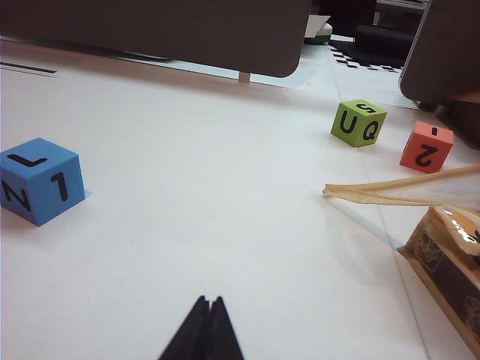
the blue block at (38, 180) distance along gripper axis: 17.2 cm.
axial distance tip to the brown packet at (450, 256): 14.1 cm.
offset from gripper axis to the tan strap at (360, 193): 13.6 cm right / 13.6 cm down.
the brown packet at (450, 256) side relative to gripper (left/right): Right.
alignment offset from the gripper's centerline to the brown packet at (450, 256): 16.9 cm right / 11.3 cm down.
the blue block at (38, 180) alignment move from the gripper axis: 16.2 cm left / 6.5 cm down.
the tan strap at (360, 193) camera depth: 39.0 cm.
